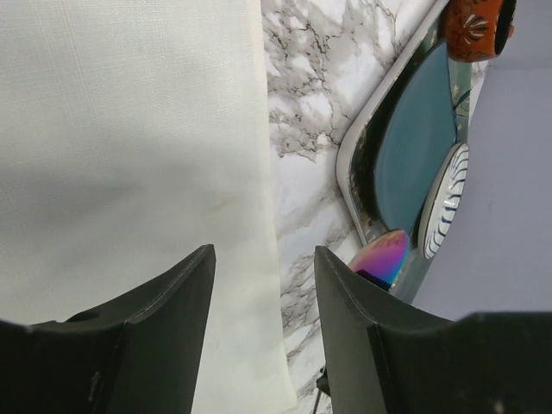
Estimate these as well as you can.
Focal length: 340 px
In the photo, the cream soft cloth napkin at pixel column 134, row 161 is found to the left of the gripper.
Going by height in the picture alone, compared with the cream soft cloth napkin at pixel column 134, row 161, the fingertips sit lower.
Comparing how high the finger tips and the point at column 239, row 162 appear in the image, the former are lower.
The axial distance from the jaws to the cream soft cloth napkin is 39 mm.
